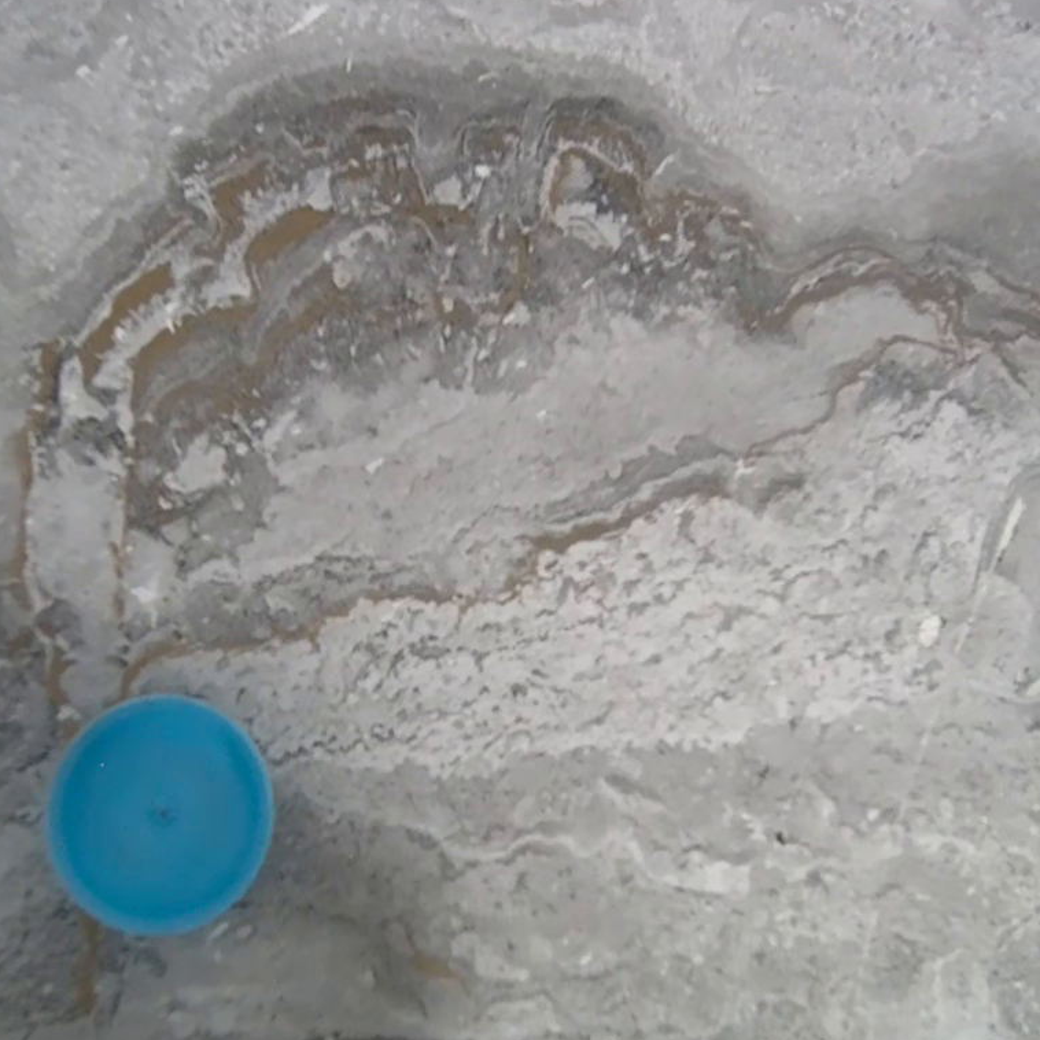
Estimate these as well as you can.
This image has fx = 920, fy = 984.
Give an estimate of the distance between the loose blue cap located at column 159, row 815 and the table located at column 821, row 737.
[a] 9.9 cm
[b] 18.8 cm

[a]

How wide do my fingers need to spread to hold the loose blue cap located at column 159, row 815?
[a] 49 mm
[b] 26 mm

[b]

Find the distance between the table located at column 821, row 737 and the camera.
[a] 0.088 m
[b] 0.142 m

[b]

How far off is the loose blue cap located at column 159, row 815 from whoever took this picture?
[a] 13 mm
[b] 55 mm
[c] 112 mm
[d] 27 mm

[c]

